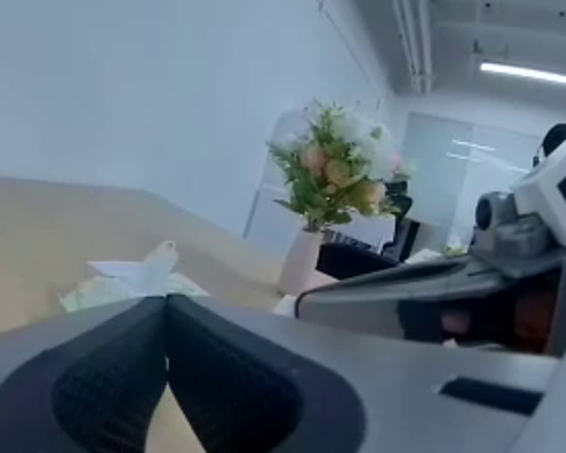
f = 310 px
**Depth reading at the pack near column 122, row 279? Reply in plain English.**
From where the picture was taken, the pack near column 122, row 279 is about 11.5 inches away.

**From the camera's point of view, which is nearer: pixel column 153, row 161 or pixel column 404, row 99? Reply in plain English.**
Looking at pixel column 153, row 161 and pixel column 404, row 99, what sits nearer the lens is pixel column 153, row 161.

**Depth difference? pixel column 250, row 21 vs. pixel column 322, row 297. Reply in plain English.**
How much farther pixel column 250, row 21 is than pixel column 322, row 297 from the camera: 42.2 inches.

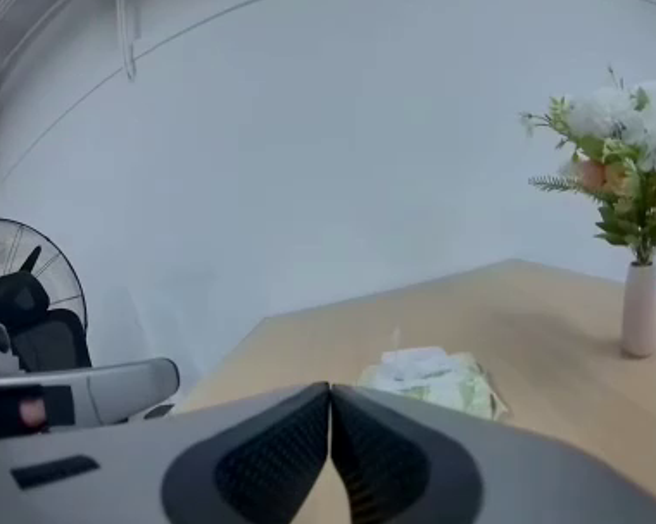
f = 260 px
**Depth reading at the pack near column 430, row 378? Reply in plain English.**
From where the picture was taken, the pack near column 430, row 378 is about 10.2 inches away.

**From the camera's point of view, which is nearer: pixel column 185, row 50 or pixel column 375, row 380? Reply in plain English.**
Looking at pixel column 185, row 50 and pixel column 375, row 380, what sits nearer the lens is pixel column 375, row 380.

**Depth difference? pixel column 195, row 314 vs. pixel column 346, row 43. Reply in plain English.**
How much farther pixel column 195, row 314 is than pixel column 346, row 43 from the camera: 8.5 inches.

